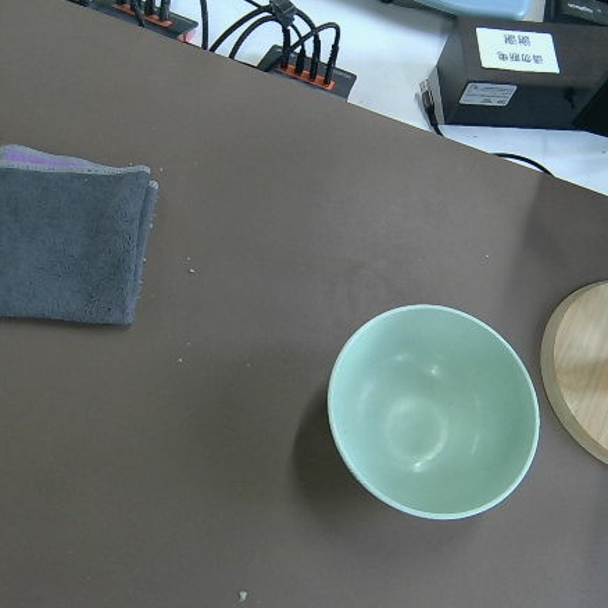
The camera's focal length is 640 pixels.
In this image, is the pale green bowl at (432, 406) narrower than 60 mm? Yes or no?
No
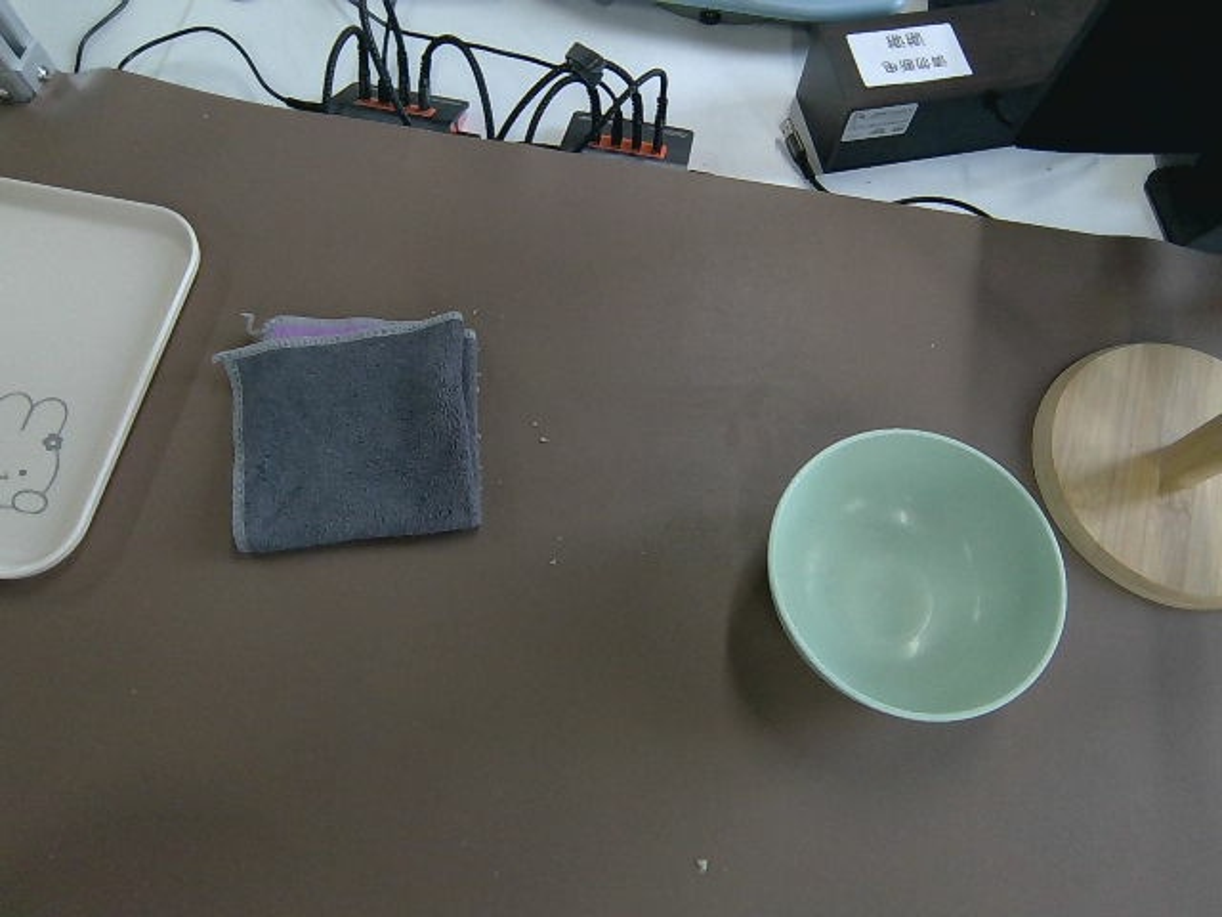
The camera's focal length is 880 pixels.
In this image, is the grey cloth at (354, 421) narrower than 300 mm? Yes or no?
Yes
